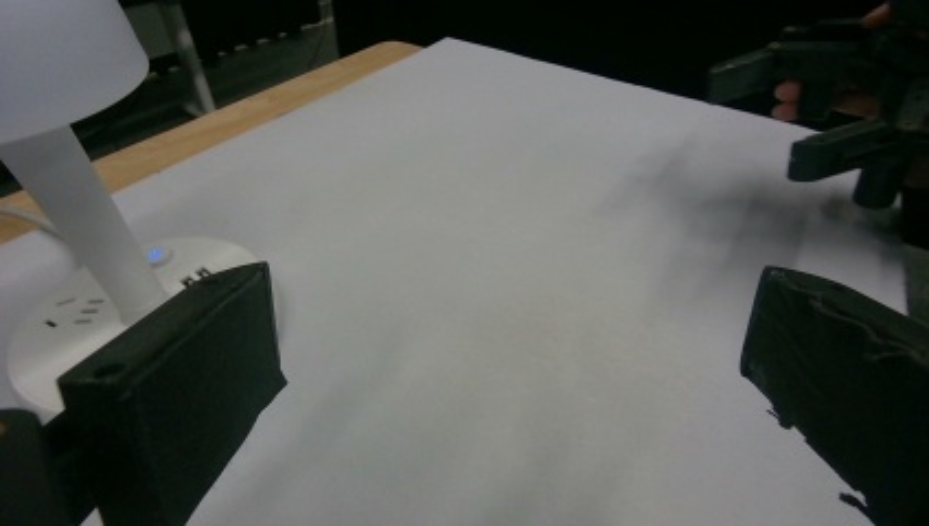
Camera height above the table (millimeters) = 211
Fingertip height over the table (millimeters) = 128
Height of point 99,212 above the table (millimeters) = 92
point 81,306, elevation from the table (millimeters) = 31
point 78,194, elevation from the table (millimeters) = 103
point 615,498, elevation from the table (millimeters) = 0
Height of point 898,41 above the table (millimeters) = 128
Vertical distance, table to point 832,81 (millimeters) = 99
